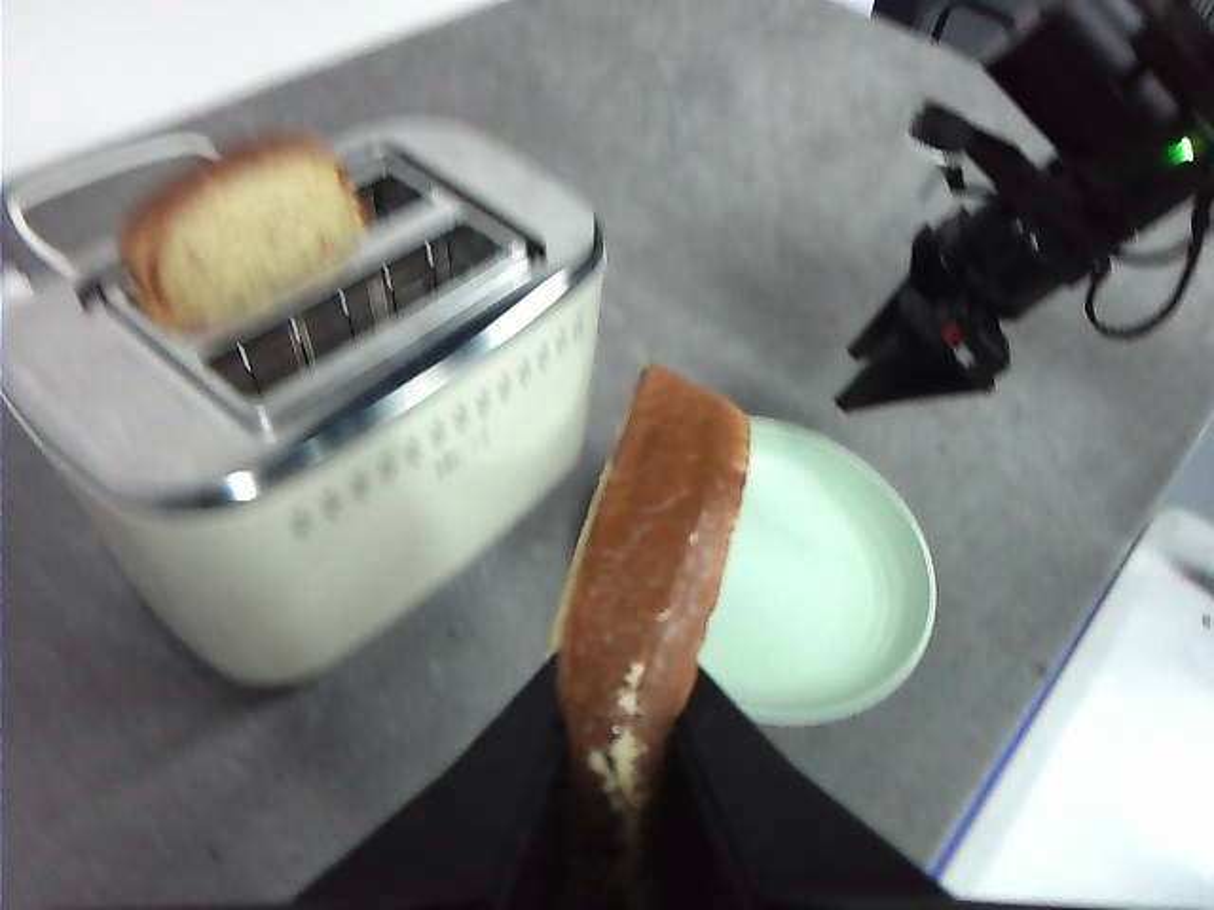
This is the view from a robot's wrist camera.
(1) Teleop here, how wide is the bread at (649, 550) so I can set the jaws (inches)? Tell me briefly.
Solution: For the bread at (649, 550), the width is 0.6 inches.
(2) Give me the range from the camera to the bread at (649, 550). Give it in inches. Answer in a sentence.
Solution: As far as I can tell, the bread at (649, 550) is 3.6 inches from the camera.
